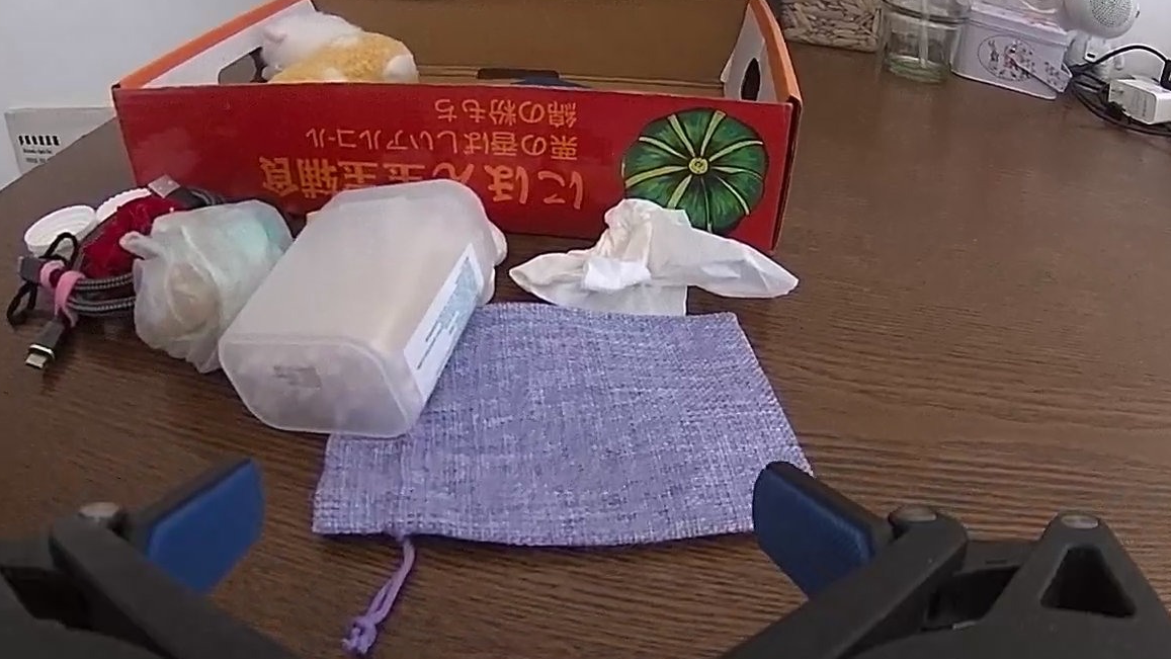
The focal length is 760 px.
From where this photo was taken, how far away is the jar in cm? No need to be exact.
Answer: Somewhere near 22 centimeters.
Can you tell me which is farther away, the pouch or the box?
Answer: The box is further away.
Let me know the length of the jar. (in cm) No need to be exact.
Answer: Maybe 10 centimeters.
